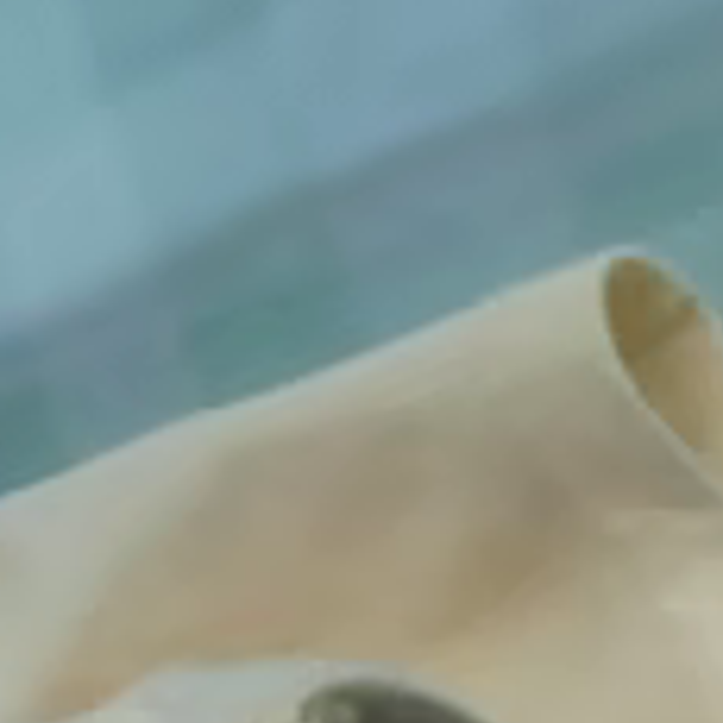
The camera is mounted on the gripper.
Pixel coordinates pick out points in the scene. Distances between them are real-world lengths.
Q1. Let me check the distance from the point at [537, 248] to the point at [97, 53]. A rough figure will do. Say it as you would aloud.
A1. Nine centimetres

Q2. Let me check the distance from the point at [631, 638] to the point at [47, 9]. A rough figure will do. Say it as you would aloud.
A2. Fourteen centimetres

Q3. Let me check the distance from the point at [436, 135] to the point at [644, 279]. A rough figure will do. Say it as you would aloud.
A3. Four centimetres

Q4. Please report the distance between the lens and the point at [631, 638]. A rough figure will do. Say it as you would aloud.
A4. Twenty centimetres

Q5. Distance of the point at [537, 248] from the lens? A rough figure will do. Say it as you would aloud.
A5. Twenty-one centimetres

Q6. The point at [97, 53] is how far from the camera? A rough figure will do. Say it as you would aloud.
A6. Twenty-five centimetres

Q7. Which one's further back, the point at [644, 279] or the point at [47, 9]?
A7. The point at [47, 9]

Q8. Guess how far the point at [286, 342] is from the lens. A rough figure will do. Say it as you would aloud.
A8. Twenty-four centimetres

